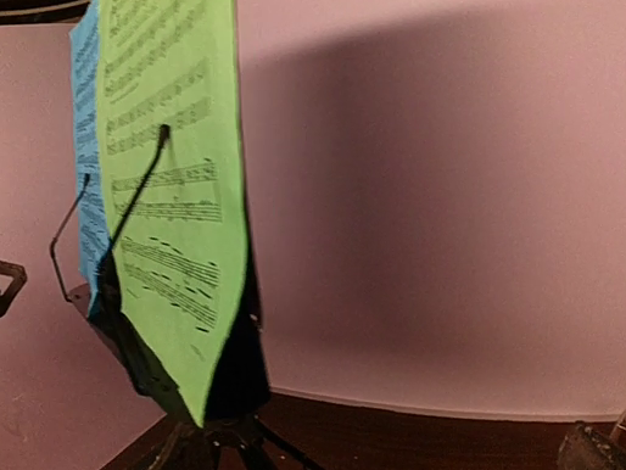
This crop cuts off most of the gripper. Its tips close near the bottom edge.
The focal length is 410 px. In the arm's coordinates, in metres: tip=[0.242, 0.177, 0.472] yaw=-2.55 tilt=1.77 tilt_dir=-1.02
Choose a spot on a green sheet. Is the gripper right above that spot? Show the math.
Green sheet: pixel (168, 50)
Spot straight below the gripper: below the image
Error right in the image ~ -0.076 m
Error up in the image ~ 0.103 m
Image right, in the arm's axes = (cos(yaw), sin(yaw)) = (cos(-2.55), sin(-2.55)) = (-0.830, -0.558)
Image up, in the arm's axes = (-sin(yaw), cos(yaw)) = (0.558, -0.830)
Move = error right * image right + error up * image up = -0.076 * (-0.830, -0.558) + 0.103 * (0.558, -0.830) = (0.121, -0.043) m
Goal = tip + move = (0.242, 0.177) + (0.121, -0.043) = (0.363, 0.134) m
Length of the move = sqrt(0.121**2 + (-0.043)**2) = 0.128 m
Lined up (within 0.02 m)? 0.128 >= 0.02, so no
